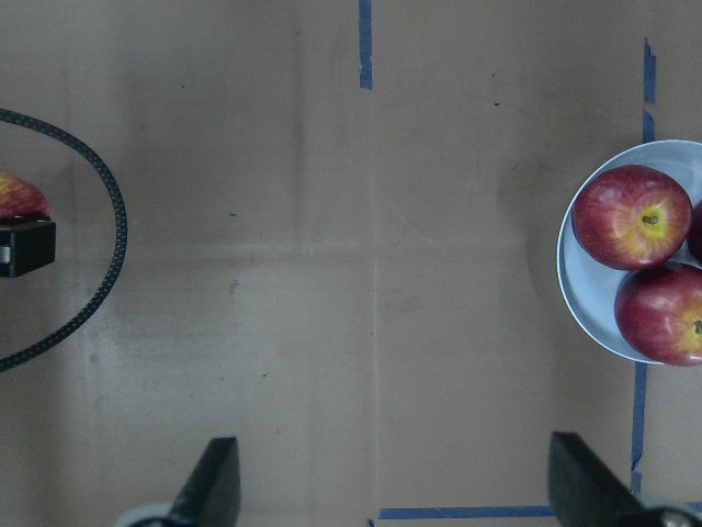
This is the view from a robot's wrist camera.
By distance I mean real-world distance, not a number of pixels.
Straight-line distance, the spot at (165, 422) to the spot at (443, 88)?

About 37.5 centimetres, straight-line.

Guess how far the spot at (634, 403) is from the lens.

The depth is 44.8 centimetres.

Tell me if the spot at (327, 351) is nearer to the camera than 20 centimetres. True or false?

False.

